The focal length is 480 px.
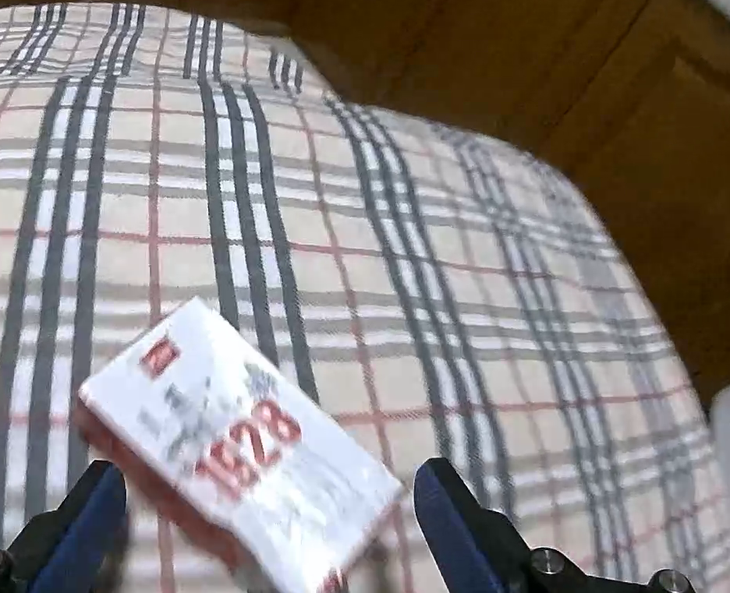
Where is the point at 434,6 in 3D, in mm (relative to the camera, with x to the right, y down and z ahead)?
(177, -616, 892)

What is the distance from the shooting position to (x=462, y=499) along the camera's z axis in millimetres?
96

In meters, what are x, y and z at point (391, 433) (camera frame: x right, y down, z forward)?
(0.010, 0.049, 0.169)

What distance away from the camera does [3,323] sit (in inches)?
4.90

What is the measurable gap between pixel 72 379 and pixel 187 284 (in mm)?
55

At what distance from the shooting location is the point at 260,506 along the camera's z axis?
0.11m

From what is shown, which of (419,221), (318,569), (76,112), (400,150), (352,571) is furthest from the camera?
(400,150)

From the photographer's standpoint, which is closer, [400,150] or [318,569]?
[318,569]

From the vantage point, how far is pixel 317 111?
0.851ft

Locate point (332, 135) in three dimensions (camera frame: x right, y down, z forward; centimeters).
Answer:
(-1.5, -8.7, 24.8)

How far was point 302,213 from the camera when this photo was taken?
21.1 centimetres

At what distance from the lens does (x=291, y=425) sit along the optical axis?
12.4 cm

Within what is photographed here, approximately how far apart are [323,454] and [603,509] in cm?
15.6

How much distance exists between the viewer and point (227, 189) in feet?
0.65

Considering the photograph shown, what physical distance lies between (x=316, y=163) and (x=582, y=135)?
657 millimetres

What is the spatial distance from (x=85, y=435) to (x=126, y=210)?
0.09m

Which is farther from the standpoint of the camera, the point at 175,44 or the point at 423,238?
the point at 175,44

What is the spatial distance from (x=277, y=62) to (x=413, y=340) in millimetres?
328

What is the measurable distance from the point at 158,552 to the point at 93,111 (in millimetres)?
192

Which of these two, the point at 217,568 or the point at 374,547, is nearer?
the point at 217,568

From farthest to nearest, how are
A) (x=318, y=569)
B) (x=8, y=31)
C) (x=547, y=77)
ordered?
(x=547, y=77) > (x=8, y=31) > (x=318, y=569)

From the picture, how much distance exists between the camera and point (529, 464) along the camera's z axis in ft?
0.62

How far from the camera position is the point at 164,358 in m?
0.12
